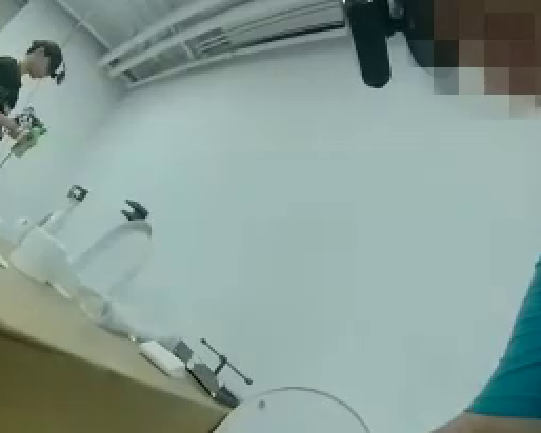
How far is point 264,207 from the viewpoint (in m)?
1.406

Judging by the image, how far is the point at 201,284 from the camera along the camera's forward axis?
1.272 m

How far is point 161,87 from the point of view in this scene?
10.614ft

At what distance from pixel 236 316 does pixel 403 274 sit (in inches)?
22.02

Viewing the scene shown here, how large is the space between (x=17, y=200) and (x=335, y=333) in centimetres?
367.5

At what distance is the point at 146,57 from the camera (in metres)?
3.087

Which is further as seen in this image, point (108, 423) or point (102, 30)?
point (102, 30)

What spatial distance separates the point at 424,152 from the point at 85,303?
48.87 inches

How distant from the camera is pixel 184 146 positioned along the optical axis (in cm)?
211.2

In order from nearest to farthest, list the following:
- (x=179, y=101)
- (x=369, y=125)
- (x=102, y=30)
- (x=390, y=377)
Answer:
(x=390, y=377) < (x=369, y=125) < (x=179, y=101) < (x=102, y=30)

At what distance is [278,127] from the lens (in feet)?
5.694

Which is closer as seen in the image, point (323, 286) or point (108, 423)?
point (108, 423)

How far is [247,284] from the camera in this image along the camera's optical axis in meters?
1.179

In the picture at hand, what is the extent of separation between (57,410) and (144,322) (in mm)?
493

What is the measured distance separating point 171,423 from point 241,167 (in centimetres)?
132.6

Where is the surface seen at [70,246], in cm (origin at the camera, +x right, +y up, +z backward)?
(-149.4, -16.5, -210.9)

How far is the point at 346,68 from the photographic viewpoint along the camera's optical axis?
1820mm

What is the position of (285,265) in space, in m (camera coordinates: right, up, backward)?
(0.055, -0.173, -1.165)

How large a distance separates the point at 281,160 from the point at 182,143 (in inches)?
35.31

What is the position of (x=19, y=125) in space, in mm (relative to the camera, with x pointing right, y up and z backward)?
(-1286, 599, -1424)

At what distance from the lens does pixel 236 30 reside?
2.440 m

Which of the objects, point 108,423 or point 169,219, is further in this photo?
point 169,219

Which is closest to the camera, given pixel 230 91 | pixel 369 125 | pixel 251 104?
pixel 369 125
